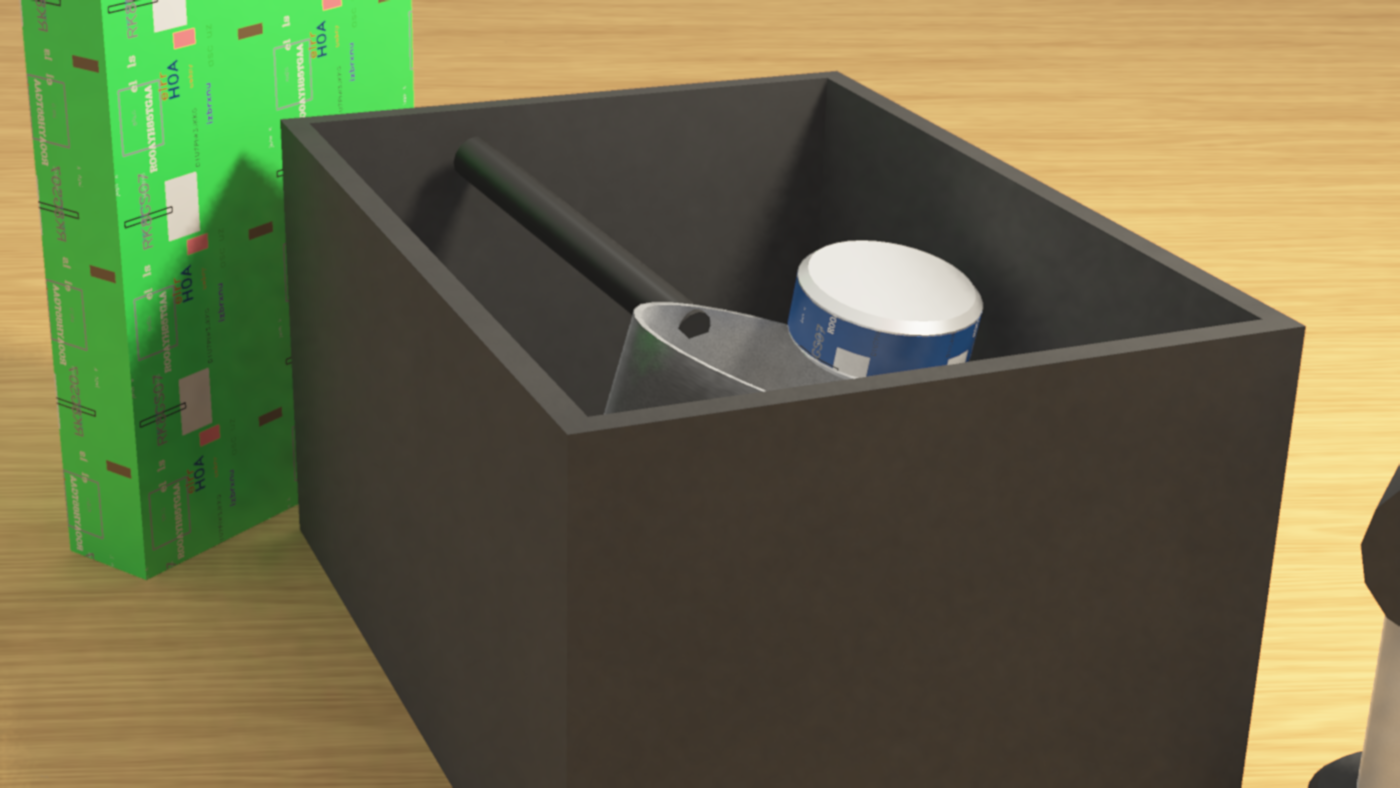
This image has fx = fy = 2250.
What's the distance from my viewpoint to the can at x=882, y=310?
around 38.9 inches
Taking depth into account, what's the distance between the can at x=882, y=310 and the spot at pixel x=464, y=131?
around 9.8 inches
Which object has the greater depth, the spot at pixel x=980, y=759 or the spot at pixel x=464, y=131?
the spot at pixel x=464, y=131
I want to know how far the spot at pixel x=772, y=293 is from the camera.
around 47.9 inches
